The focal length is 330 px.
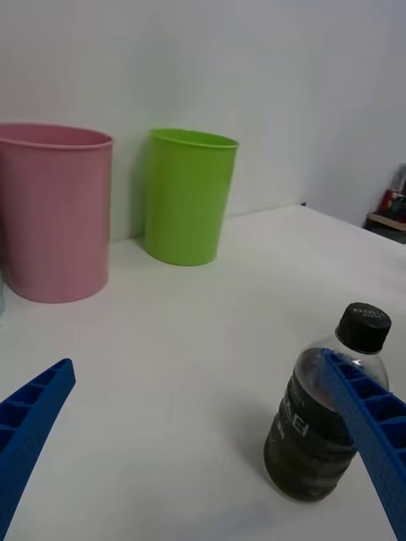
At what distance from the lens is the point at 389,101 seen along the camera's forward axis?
3.911 ft

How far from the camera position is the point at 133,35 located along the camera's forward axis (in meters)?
0.517

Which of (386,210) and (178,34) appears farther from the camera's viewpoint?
(386,210)

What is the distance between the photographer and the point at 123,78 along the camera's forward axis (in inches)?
21.22

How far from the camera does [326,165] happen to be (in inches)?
43.70

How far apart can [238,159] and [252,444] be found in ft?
2.159

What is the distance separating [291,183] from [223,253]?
447 millimetres

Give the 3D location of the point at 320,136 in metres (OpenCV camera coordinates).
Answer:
(0.362, -0.413, 1.003)

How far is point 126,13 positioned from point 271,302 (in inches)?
19.86

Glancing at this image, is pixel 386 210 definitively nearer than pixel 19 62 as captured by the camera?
No

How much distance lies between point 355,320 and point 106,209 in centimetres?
36.9

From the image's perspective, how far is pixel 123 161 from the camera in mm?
607

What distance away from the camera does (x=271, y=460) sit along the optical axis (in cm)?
29.4

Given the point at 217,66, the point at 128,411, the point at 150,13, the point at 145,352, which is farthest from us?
the point at 217,66

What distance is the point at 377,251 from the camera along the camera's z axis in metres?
0.850

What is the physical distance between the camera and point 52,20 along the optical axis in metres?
0.445

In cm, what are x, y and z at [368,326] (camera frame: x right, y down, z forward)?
(10.9, 3.6, 21.7)

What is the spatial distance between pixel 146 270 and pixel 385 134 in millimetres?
1206

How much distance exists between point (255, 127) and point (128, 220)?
15.29 inches

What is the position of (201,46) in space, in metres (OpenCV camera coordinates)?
(0.000, -0.413, 0.602)

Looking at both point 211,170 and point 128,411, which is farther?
point 211,170

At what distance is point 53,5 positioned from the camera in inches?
17.25

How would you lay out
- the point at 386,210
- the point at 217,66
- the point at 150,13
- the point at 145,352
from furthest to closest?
the point at 386,210 → the point at 217,66 → the point at 150,13 → the point at 145,352
